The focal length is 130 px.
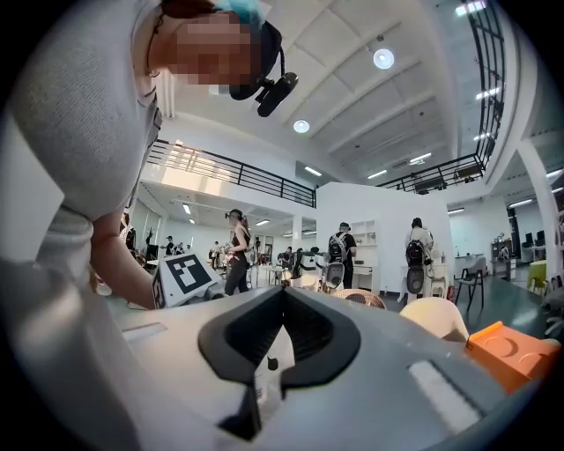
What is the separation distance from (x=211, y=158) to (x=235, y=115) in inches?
81.37

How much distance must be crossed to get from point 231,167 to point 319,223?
11.521ft

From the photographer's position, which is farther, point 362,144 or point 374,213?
point 362,144

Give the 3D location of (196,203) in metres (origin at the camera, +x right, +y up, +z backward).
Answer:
(-2.954, 0.588, -3.961)

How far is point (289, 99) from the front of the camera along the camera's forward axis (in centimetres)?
384.4

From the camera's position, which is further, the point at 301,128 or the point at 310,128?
the point at 310,128

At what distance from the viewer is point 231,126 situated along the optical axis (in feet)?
12.76

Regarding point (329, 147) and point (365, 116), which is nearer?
point (365, 116)

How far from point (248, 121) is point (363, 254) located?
5834 mm

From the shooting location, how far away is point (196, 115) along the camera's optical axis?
10.729 ft

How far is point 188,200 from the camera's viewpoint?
13.236 ft

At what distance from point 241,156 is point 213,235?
479.0 centimetres

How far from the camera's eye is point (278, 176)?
457.1 cm

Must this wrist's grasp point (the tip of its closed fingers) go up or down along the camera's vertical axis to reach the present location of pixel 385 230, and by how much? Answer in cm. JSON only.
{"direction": "down", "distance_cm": 16.2}

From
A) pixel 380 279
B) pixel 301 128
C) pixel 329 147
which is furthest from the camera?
pixel 329 147

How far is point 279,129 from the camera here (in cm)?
491.2

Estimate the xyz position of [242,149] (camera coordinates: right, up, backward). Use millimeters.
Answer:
(-1453, 2461, -4106)

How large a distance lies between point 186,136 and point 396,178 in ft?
32.89

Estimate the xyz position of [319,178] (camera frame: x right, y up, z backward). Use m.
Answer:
(1.890, 2.407, -7.121)

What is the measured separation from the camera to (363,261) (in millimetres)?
3062

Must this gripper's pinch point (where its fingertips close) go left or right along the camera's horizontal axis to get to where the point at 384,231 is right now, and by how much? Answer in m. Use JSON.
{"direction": "right", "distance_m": 2.410}

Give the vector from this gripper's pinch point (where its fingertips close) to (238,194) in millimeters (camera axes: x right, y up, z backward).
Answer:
(-1309, 817, -3465)

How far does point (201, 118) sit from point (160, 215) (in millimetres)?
5129

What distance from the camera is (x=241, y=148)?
161.12 inches

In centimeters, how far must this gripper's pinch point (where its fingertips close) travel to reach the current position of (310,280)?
180.4

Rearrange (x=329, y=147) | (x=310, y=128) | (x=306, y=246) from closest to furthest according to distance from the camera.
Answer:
(x=310, y=128), (x=329, y=147), (x=306, y=246)

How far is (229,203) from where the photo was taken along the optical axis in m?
3.96
